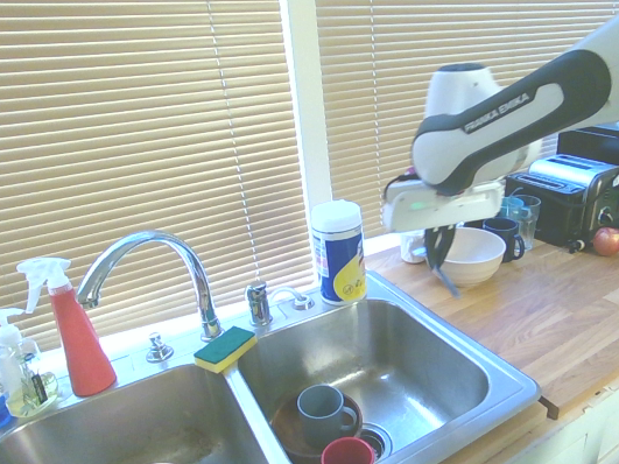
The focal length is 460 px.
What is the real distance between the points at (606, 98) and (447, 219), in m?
0.371
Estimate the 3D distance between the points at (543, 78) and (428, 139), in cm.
15.4
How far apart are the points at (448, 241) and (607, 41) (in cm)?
43.9
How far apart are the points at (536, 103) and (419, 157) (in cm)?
16.2
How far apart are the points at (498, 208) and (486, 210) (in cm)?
2.1
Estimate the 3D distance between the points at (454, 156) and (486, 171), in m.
0.058
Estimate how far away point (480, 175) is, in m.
0.554
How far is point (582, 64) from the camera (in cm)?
40.0
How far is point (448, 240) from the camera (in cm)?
79.0
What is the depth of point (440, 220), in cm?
75.1
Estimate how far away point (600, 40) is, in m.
0.402
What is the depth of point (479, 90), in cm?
60.1
